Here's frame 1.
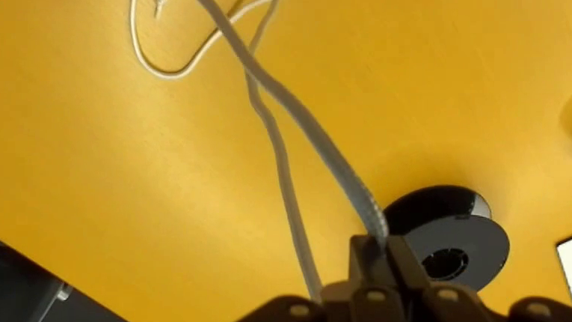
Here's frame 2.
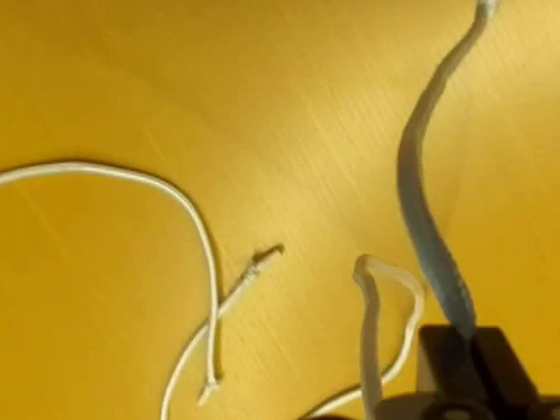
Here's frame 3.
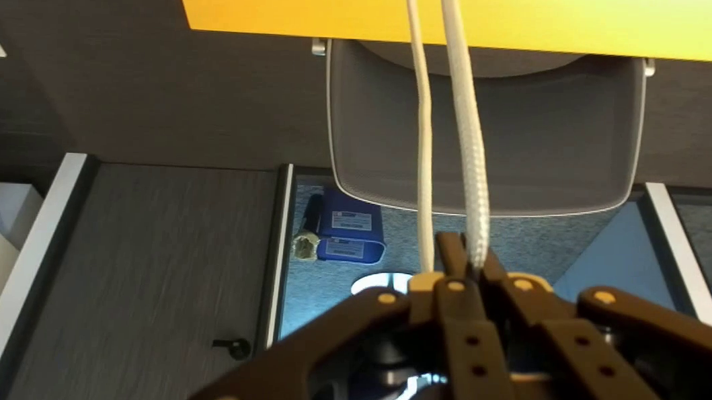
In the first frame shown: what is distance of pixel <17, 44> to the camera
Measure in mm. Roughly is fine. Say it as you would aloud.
Five hundred ninety-seven millimetres
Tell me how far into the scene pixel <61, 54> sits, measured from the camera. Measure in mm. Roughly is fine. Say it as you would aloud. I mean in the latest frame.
Two thousand thirty-nine millimetres
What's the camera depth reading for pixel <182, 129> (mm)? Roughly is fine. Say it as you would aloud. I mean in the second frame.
Five hundred fifty-one millimetres
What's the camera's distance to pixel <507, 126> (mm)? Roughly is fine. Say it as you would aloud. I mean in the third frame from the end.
Seven hundred fifty-nine millimetres
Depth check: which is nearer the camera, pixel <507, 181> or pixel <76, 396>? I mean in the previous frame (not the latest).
Pixel <507, 181>
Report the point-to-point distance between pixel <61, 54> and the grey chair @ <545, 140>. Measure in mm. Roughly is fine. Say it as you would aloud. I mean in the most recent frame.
Two thousand four millimetres
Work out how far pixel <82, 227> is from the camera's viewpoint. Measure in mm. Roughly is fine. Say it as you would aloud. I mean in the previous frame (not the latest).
Five hundred ninety-three millimetres
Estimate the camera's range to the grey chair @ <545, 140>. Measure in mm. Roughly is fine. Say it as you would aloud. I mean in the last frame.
Eight hundred sixteen millimetres
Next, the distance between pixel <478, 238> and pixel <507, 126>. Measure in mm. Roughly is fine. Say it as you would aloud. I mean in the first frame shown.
One hundred seventy-five millimetres
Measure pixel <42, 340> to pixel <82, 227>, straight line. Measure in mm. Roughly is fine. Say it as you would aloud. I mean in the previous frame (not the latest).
One hundred seven millimetres
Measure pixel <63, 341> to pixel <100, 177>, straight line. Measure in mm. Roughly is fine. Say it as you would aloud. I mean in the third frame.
Eight hundred sixty-eight millimetres
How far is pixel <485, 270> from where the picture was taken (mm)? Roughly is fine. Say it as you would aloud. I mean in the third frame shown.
One hundred forty millimetres
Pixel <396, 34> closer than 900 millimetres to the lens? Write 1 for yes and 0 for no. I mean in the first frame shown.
1
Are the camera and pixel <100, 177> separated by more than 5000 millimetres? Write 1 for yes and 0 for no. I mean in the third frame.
0
